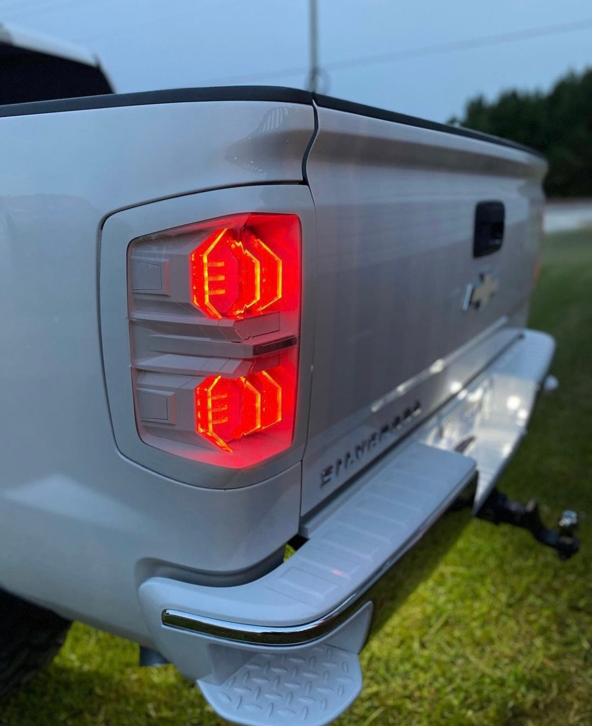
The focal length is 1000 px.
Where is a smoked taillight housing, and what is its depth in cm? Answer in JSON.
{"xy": [218, 337], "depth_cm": 147.7}
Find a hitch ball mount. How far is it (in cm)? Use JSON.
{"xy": [533, 522], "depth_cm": 236.2}
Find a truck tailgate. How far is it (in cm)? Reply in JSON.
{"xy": [406, 277], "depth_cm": 183.1}
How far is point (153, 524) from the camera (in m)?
1.58
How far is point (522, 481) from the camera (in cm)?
310.2
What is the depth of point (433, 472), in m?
1.91
